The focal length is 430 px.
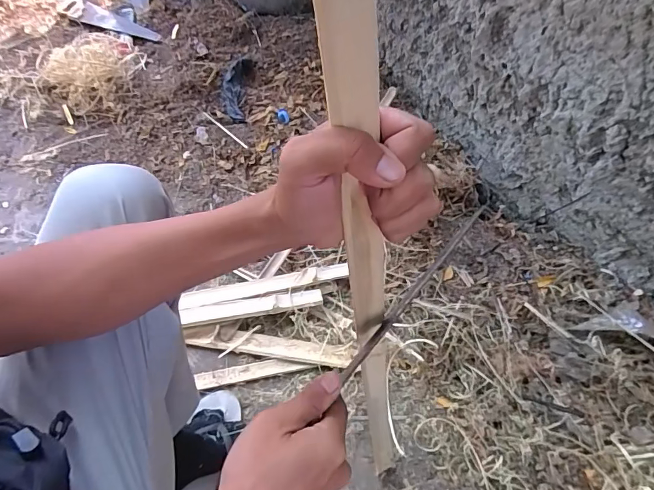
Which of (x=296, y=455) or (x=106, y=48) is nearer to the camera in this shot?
(x=296, y=455)

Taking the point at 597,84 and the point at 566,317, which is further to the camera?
the point at 566,317

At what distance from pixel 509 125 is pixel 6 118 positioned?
1349 mm

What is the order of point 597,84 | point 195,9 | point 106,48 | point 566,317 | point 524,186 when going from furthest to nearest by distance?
point 195,9, point 106,48, point 524,186, point 566,317, point 597,84

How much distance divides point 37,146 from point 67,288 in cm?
108.9

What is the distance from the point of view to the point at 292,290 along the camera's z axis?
2.812 ft

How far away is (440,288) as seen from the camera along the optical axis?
2.811 ft

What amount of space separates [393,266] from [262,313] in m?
0.279

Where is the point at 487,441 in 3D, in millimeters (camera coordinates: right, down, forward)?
(255, 314, 709)

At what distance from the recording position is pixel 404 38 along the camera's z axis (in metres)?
1.056

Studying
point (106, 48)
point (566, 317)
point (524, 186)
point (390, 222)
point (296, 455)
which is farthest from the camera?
point (106, 48)

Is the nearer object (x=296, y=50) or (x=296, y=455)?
(x=296, y=455)

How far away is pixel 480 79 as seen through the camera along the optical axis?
0.912m

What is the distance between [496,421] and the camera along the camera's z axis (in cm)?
72.2

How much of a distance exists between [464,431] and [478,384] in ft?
0.266

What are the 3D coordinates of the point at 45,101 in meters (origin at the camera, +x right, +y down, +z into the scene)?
(-0.822, -0.420, 1.224)

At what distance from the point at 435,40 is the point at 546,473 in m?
0.862

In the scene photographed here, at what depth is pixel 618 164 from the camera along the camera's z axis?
2.439 feet

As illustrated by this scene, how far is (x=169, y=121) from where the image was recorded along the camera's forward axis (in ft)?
3.839

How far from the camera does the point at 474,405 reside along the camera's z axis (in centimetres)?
74.3

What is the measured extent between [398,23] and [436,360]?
79.6 cm

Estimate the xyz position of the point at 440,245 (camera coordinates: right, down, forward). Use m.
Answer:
(0.242, -0.001, 0.941)

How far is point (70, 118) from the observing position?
3.949ft
